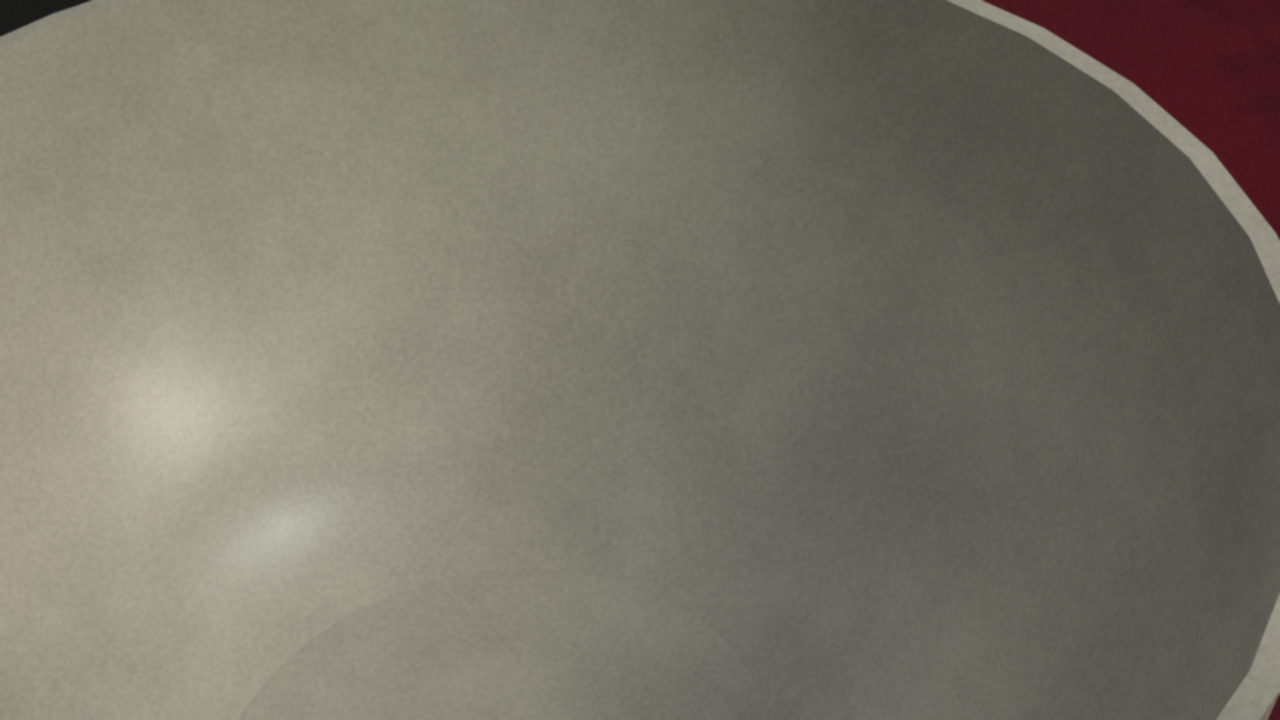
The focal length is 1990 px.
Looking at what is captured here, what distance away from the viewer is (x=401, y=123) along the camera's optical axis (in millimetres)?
298

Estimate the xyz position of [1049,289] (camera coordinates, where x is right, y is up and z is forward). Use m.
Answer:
(0.054, 0.009, 0.261)

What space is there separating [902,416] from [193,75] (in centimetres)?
11.2

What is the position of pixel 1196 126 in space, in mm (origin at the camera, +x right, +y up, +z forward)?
(104, 44, 373)

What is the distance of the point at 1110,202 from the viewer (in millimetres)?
248

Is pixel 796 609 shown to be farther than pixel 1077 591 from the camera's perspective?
Yes

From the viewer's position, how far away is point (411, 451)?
30.1 centimetres

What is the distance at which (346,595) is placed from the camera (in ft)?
0.950

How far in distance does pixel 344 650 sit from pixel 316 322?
51 mm

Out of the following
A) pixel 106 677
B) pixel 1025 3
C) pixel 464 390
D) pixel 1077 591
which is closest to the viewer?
pixel 1077 591

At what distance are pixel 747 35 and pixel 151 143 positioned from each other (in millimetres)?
87

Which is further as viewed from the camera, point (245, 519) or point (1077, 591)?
point (245, 519)

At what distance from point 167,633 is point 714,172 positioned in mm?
103

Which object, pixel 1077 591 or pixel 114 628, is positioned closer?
pixel 1077 591

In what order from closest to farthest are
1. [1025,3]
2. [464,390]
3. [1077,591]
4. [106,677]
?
[1077,591]
[106,677]
[464,390]
[1025,3]

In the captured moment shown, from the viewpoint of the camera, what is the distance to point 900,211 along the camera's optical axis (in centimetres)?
27.9

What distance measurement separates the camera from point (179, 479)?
11.43 inches

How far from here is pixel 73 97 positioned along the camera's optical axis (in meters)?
0.279

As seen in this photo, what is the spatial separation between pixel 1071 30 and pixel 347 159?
17.1 cm

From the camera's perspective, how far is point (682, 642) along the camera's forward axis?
0.279 meters

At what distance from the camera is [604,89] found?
29.5 centimetres

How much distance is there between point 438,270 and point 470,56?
0.108 feet

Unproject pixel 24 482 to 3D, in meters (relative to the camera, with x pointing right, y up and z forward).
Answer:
(-0.085, -0.017, 0.277)
